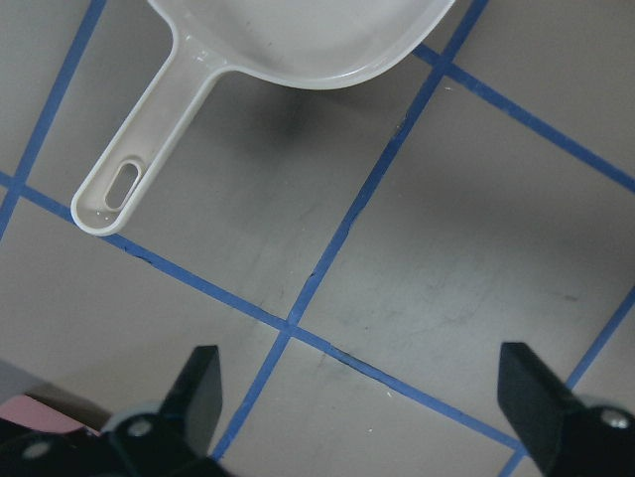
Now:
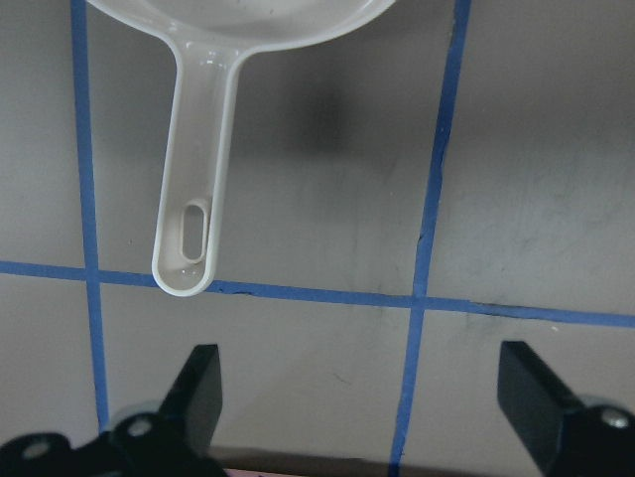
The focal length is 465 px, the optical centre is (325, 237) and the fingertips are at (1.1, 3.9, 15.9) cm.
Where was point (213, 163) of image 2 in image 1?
[164, 137]
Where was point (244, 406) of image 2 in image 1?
[98, 360]
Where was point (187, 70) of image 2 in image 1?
[179, 55]
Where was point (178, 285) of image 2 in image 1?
[87, 222]
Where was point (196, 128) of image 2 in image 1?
[165, 104]
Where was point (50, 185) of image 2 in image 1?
[17, 93]
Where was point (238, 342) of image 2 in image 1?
[120, 300]
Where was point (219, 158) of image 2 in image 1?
[171, 136]
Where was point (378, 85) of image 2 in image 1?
[328, 140]
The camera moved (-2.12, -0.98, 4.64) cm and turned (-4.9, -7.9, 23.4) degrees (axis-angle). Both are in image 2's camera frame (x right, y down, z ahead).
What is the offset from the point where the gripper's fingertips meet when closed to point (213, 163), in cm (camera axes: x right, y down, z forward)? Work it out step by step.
Same point in image 1: (164, 137)
Lens distortion: small
With the camera's turn undone = (164, 137) rotated by (4.9, 7.9, -23.4) degrees = (196, 159)
Disparity in x = 196 - 213 = -17 px
Pixels from centre = 196 - 325 = -129 px
Depth = (focal length * move right - pixels from centre * move ahead) / disparity = (465 * (-2.12) - (-129) * 4.64) / (-17) = (-985.8 - (-598.56)) / (-17) = -387.24 / (-17) = 22.8 cm
Right of the camera = (x - centre x) * depth / focal length = (213 - 325) * 22.8 / 465 = -5.5 cm
Down from the camera = (y - centre y) * depth / focal length = (163 - 237) * 22.8 / 465 = -3.6 cm
Offset = (right, down, depth) - fingertips = (-5.5, -3.6, 22.8) - (1.1, 3.9, 15.9) = (-6.6, -7.5, 6.9) cm
Would closing now pinch that exact spot? no
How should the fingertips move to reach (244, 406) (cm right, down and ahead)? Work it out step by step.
Same point in image 1: (98, 360)
Lens distortion: small
With the camera's turn undone = (98, 360) rotated by (4.9, 7.9, -23.4) degrees = (229, 376)
Disparity in y = 376 - 406 = -30 px
Pixels from centre = 376 - 237 = 139 px
Depth = (focal length * move down - pixels from centre * move ahead) / disparity = (465 * (-0.98) - 139 * 4.64) / (-30) = (-455.7 - 644.96) / (-30) = -1100.66 / (-30) = 36.7 cm
Right of the camera = (x - centre x) * depth / focal length = (244 - 325) * 36.7 / 465 = -6.4 cm
Down from the camera = (y - centre y) * depth / focal length = (406 - 237) * 36.7 / 465 = 13.3 cm
Offset = (right, down, depth) - fingertips = (-6.4, 13.3, 36.7) - (1.1, 3.9, 15.9) = (-7.5, 9.4, 20.8) cm
Would closing now pinch that exact spot? no
